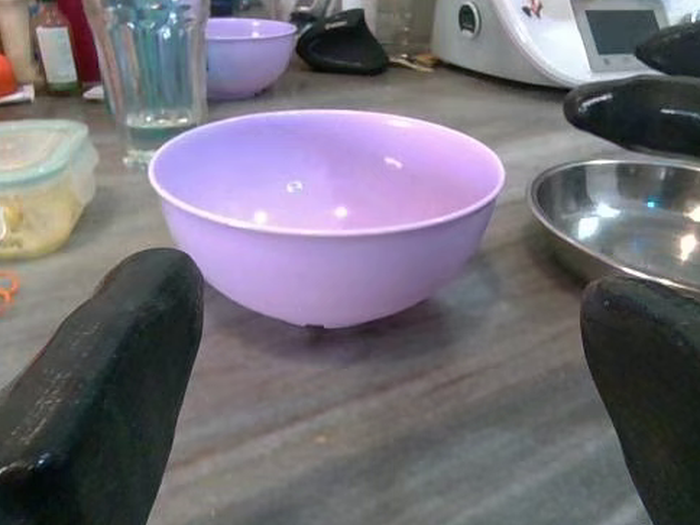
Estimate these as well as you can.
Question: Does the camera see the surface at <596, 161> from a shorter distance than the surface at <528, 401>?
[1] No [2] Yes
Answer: 1

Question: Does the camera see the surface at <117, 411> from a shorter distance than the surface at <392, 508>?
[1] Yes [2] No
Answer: 1

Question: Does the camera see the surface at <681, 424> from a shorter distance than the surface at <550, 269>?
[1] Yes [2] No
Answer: 1

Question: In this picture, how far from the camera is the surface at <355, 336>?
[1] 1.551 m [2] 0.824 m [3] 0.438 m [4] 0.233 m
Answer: 4

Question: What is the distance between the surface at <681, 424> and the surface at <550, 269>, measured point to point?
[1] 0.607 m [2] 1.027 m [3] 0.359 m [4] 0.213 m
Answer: 4

